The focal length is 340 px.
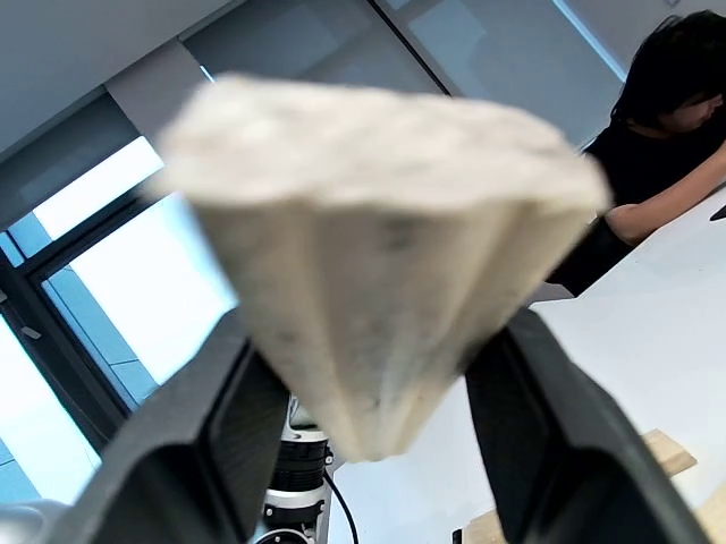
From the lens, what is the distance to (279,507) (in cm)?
30.2

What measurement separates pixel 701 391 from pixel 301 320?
44.8cm

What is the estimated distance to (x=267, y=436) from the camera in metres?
0.070

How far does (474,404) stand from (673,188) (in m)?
1.045

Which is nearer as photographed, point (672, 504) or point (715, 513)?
point (672, 504)

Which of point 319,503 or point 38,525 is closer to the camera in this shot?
point 38,525

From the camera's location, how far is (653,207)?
0.821 metres

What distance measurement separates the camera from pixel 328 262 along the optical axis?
5.4 cm

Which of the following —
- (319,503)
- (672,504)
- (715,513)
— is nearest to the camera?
(672,504)

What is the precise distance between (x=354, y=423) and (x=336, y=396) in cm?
1.5

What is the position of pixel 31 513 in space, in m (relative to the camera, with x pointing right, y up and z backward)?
(-0.223, -0.149, -0.221)

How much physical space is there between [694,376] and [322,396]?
0.455 m

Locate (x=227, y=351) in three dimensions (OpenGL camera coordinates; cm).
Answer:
(-2.5, -1.1, -6.3)

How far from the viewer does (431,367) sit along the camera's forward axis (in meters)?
0.071

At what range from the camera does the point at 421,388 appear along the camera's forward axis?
7.7 centimetres

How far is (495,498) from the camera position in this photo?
72mm

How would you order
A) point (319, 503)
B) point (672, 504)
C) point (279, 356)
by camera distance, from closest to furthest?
point (672, 504)
point (279, 356)
point (319, 503)

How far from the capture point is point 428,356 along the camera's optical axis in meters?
0.067

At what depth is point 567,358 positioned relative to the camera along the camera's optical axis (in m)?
0.062

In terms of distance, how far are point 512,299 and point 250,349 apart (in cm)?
4.9

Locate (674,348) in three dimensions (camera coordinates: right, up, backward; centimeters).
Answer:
(37.2, -7.1, -41.5)

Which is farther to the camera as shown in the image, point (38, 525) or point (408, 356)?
point (38, 525)
